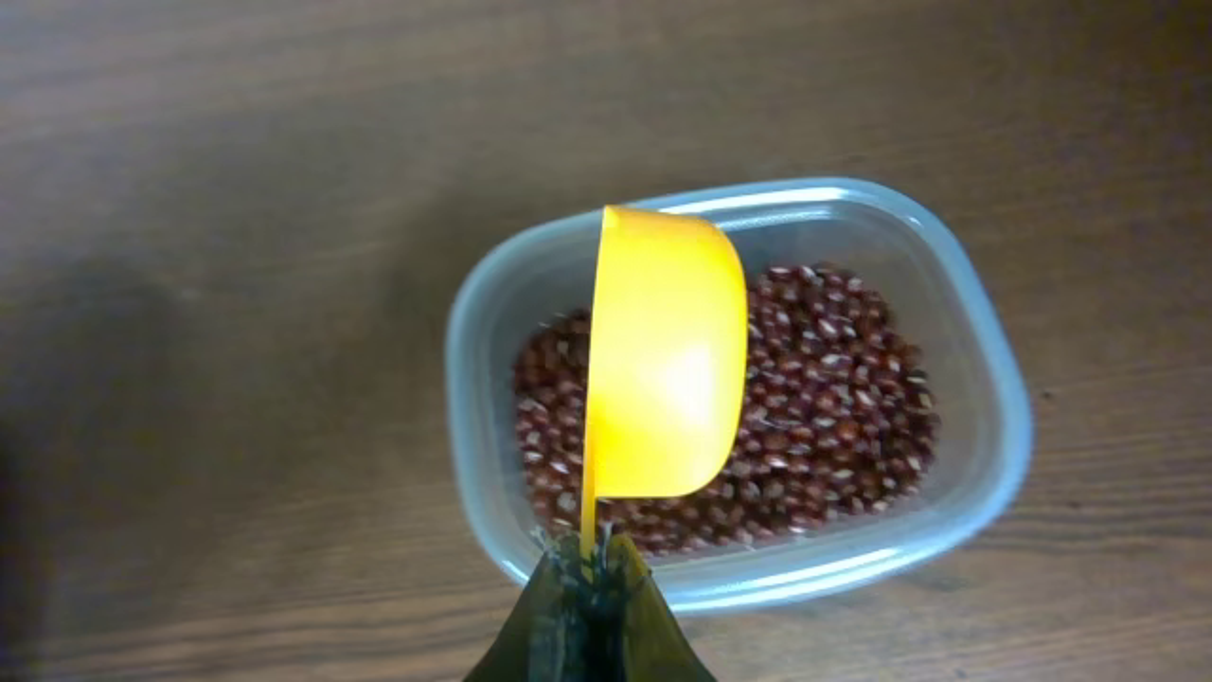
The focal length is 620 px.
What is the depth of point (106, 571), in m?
0.23
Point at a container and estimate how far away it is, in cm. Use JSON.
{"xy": [853, 224], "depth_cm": 20.0}
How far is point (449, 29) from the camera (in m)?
0.33
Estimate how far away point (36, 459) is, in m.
0.25
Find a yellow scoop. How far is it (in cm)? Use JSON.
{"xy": [671, 319], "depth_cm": 10.9}
